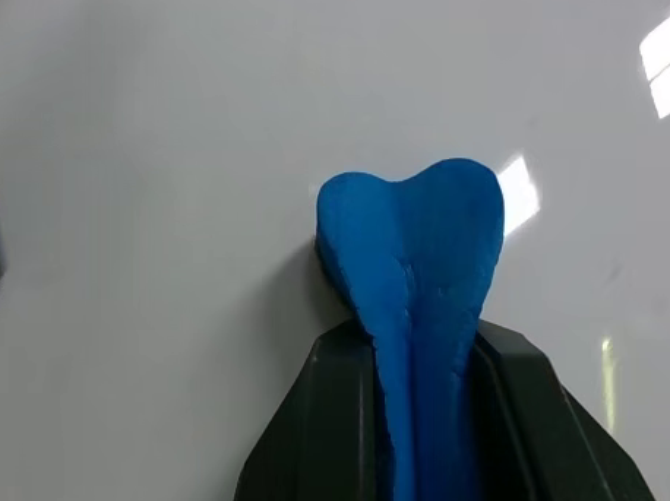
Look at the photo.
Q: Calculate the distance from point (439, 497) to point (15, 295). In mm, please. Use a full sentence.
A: The distance separating point (439, 497) and point (15, 295) is roughly 79mm.
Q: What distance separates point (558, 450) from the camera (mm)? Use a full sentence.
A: In this image, the depth of point (558, 450) is roughly 62mm.
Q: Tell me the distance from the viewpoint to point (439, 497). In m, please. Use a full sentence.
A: The distance between the lens and point (439, 497) is 0.071m.
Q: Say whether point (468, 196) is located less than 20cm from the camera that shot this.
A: yes
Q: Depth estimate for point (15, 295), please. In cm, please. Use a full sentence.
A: Measured from the camera, point (15, 295) is 10.1cm away.
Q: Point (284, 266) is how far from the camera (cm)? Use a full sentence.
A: Point (284, 266) sits 11.0cm from the camera.
